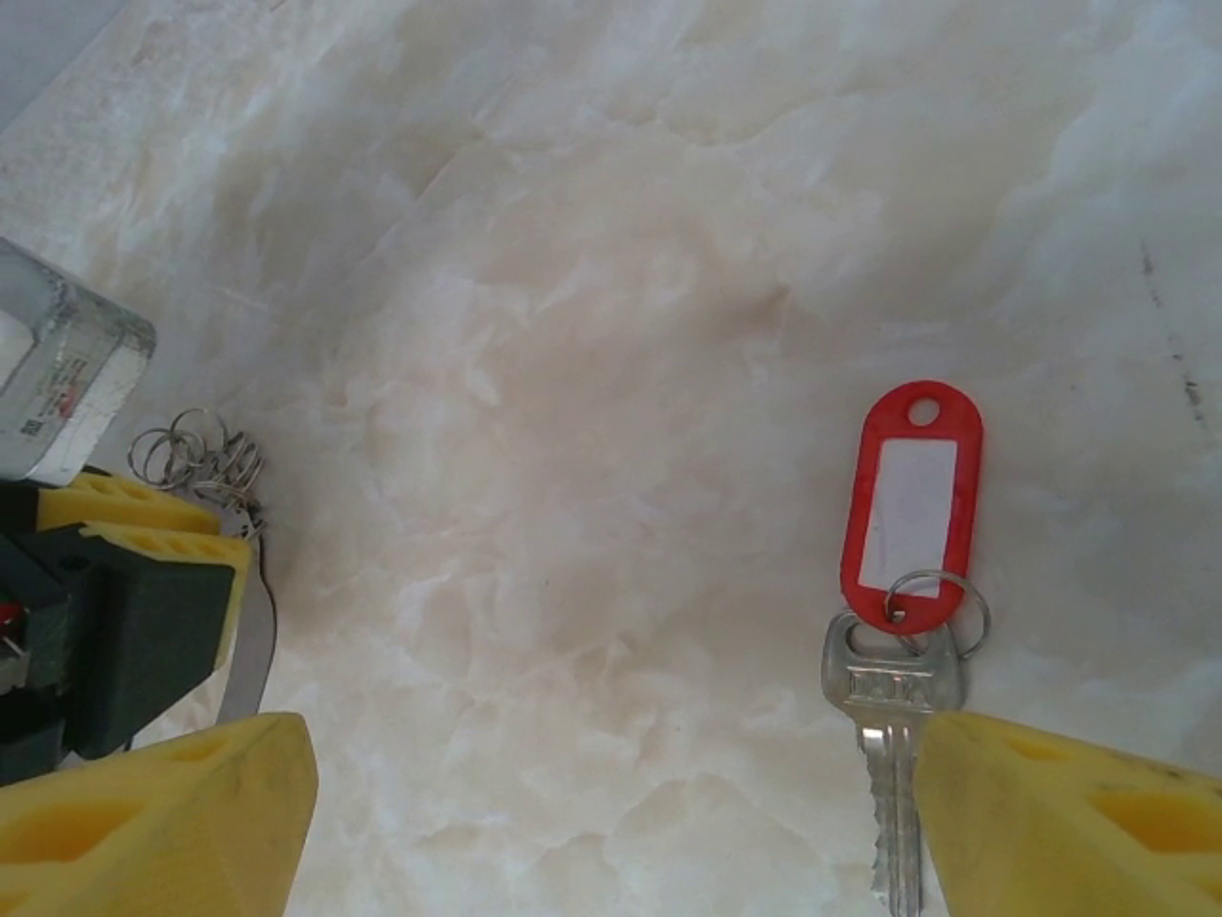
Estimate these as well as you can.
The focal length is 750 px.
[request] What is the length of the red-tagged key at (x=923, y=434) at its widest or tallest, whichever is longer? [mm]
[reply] Best guess, 49 mm.
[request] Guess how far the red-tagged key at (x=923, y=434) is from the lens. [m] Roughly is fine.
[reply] Its depth is about 0.14 m.
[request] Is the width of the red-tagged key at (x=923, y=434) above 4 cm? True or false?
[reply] False
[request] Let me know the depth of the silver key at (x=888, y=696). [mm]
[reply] That's 138 mm.
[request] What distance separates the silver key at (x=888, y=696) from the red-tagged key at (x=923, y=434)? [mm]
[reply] About 50 mm apart.
